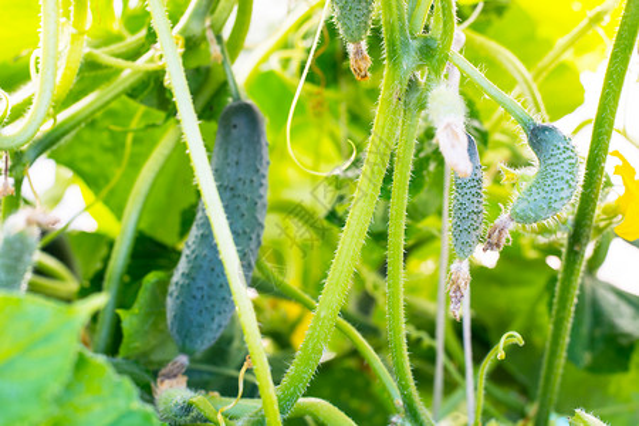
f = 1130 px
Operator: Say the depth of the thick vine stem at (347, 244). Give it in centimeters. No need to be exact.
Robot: ~37 centimeters
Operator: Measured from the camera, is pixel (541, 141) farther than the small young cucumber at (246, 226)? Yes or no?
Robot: No
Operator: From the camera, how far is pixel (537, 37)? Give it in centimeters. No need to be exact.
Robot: ~64 centimeters
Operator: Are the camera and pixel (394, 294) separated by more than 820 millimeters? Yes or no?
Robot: No
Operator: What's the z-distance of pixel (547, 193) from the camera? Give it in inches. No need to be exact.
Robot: ~14 inches
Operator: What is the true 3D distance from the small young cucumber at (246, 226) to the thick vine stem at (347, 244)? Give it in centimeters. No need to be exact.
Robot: ~8 centimeters
